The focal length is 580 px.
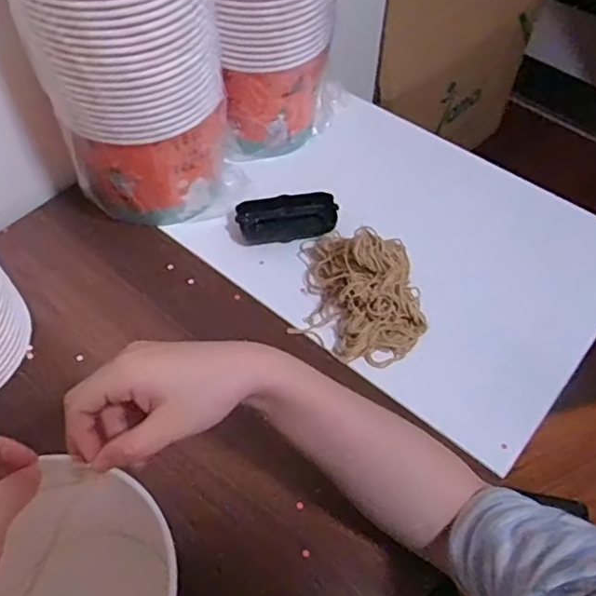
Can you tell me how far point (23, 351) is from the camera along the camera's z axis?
1.845 feet

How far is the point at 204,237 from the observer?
64.7 centimetres

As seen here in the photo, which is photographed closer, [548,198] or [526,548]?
[526,548]

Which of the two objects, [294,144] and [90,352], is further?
[294,144]

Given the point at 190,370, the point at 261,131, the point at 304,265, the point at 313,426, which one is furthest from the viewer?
the point at 261,131

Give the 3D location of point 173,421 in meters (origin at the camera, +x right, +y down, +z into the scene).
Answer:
(-0.072, 0.071, 0.333)

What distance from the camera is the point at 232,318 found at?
1.920ft

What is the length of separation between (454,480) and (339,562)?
118 mm

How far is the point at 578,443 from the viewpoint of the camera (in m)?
0.833

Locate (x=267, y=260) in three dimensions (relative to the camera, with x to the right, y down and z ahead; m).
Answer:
(-0.033, -0.041, 0.631)

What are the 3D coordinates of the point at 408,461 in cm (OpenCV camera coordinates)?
(7.5, 11.1, 39.1)

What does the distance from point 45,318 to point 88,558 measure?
248 millimetres

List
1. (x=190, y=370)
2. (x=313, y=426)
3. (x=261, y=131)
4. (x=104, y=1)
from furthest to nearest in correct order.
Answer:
(x=261, y=131) → (x=104, y=1) → (x=313, y=426) → (x=190, y=370)

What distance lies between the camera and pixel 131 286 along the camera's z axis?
612 mm

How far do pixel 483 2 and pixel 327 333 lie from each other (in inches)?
43.22

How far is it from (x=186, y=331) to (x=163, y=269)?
3.40 inches

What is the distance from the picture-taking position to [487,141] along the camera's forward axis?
1.700 metres

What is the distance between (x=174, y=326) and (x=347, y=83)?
789 mm

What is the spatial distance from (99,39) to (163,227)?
0.770 ft

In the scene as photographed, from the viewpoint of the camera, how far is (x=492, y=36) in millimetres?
1424

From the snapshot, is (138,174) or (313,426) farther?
(138,174)

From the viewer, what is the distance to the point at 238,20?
55.6 centimetres

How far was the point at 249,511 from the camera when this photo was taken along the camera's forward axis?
1.571 feet
